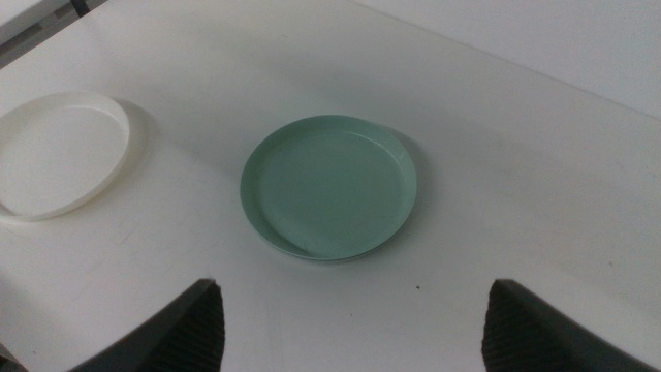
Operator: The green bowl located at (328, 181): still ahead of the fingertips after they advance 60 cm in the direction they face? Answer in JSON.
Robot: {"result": false}
